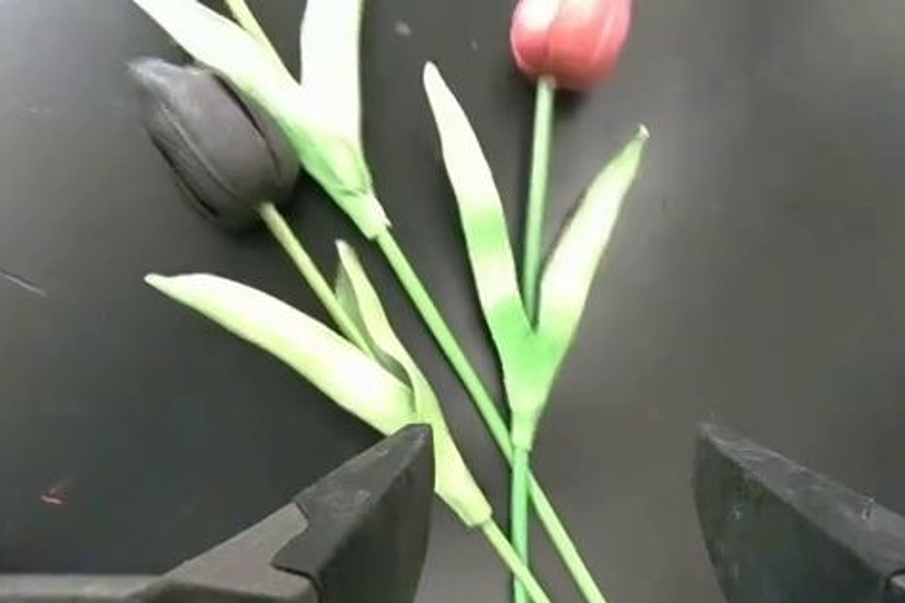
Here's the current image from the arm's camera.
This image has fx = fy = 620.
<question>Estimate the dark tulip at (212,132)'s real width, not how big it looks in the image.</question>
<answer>2.8 centimeters</answer>
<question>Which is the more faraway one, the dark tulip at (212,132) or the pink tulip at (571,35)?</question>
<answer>The pink tulip</answer>
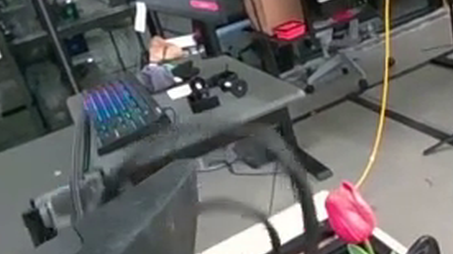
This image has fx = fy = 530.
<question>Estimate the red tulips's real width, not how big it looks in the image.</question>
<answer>3.5 centimeters</answer>
